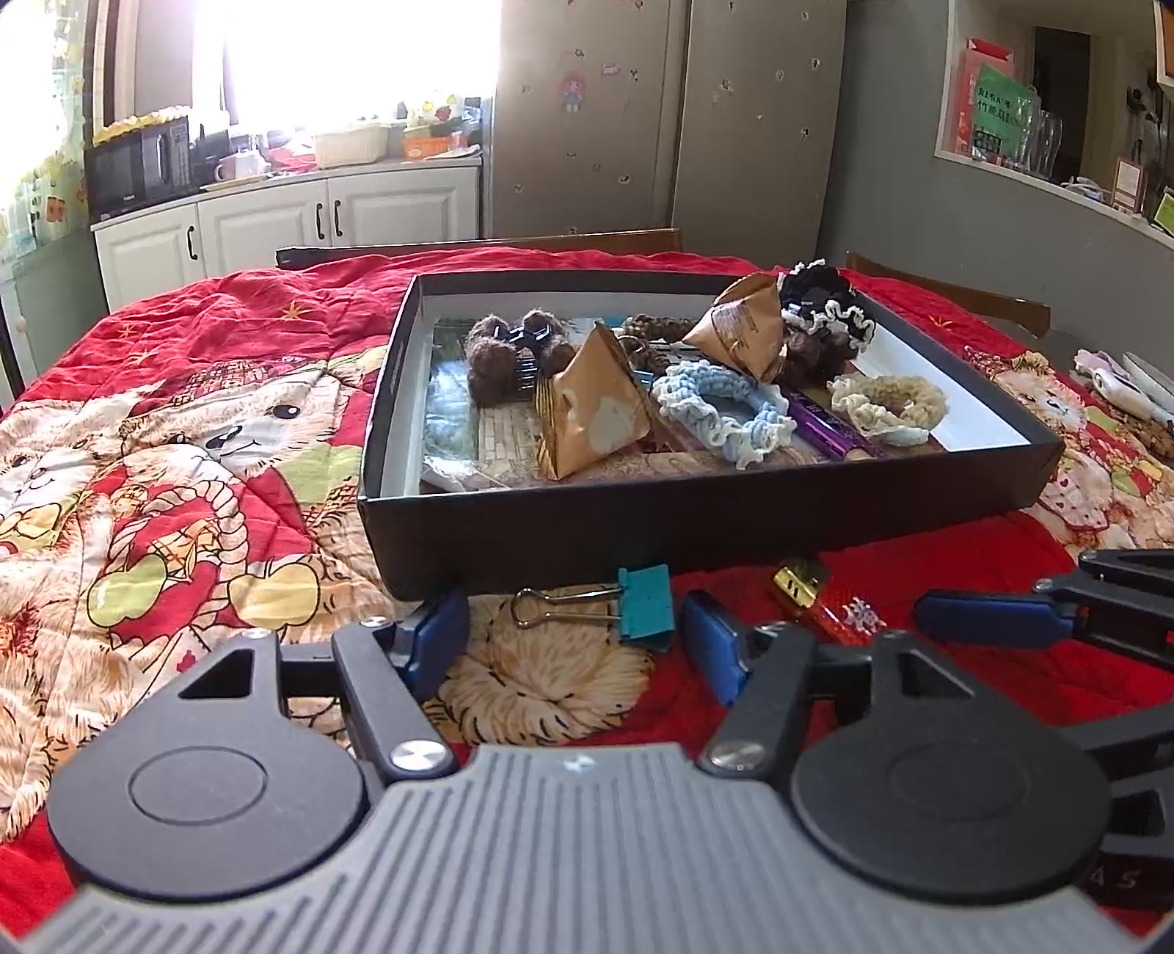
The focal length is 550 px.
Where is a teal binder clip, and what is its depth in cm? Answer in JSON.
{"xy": [646, 605], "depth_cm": 16.0}
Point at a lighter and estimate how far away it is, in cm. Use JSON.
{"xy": [830, 602], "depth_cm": 16.0}
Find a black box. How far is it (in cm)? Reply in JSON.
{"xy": [696, 514], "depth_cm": 16.4}
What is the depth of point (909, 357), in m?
0.317
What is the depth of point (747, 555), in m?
0.181
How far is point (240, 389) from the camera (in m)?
0.262
